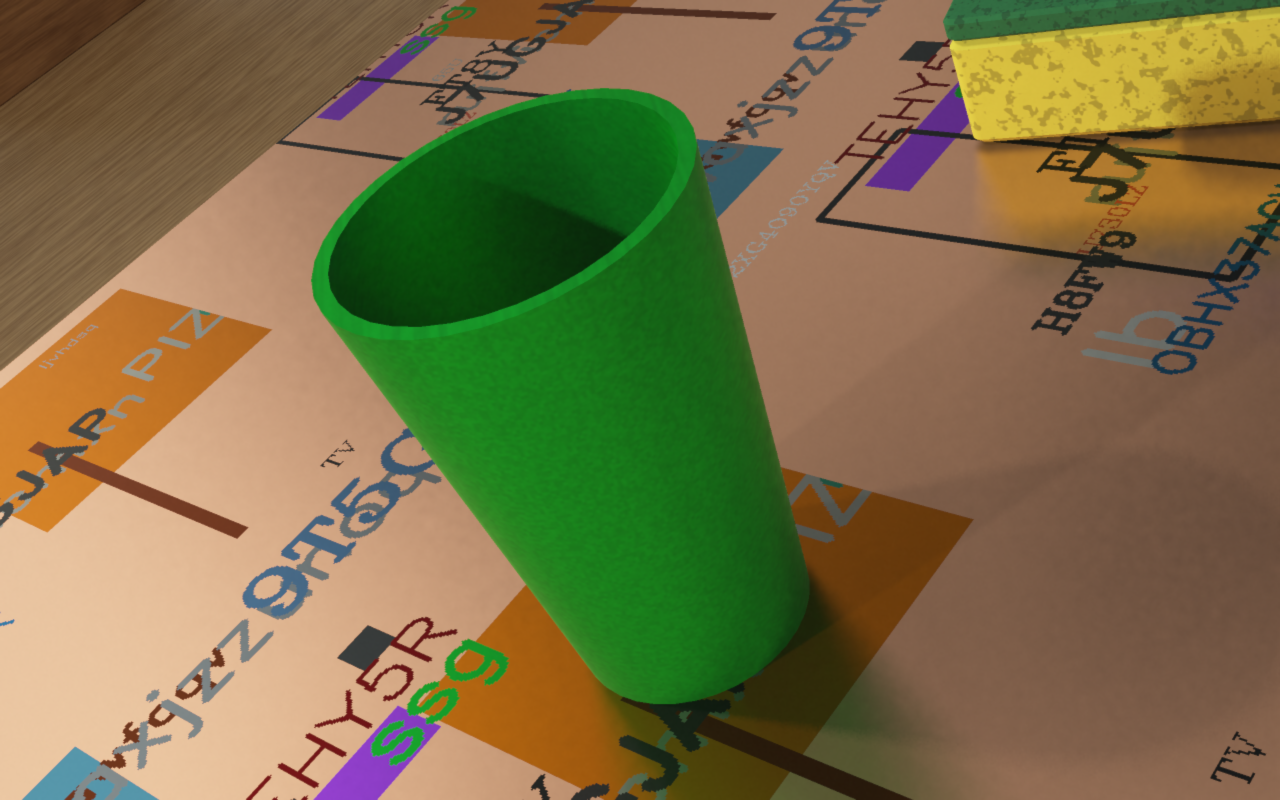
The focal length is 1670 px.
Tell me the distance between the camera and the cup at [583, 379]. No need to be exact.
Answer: 25 cm.
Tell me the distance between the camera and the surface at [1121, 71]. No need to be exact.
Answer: 38 cm.
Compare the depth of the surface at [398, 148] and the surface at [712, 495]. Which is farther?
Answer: The surface at [398, 148].
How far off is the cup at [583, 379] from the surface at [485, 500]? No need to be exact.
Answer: 4 cm.
